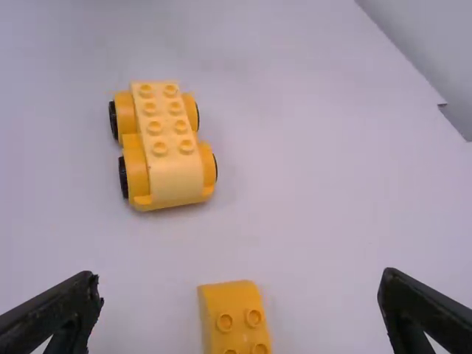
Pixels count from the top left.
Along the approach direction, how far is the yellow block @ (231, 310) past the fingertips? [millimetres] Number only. 37
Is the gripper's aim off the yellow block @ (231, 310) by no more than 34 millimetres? No.
